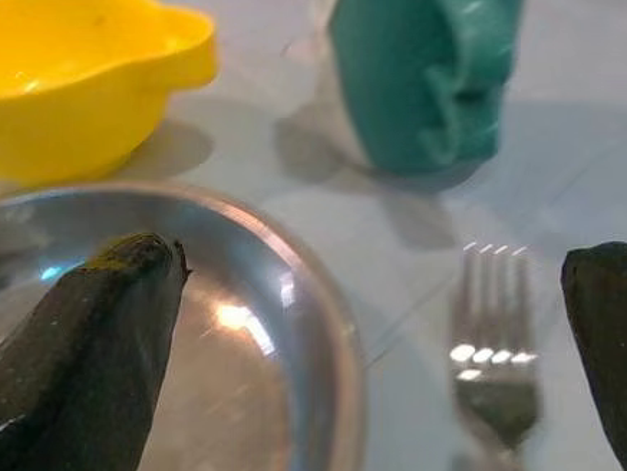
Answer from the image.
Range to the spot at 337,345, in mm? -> Approx. 145 mm
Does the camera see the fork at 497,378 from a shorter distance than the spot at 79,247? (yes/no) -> Yes
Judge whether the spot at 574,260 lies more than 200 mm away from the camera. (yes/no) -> No
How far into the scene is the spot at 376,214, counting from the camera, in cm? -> Approx. 22.7 cm
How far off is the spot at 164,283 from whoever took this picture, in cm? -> Approx. 8.7 cm
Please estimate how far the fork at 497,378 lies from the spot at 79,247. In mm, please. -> Approx. 139 mm
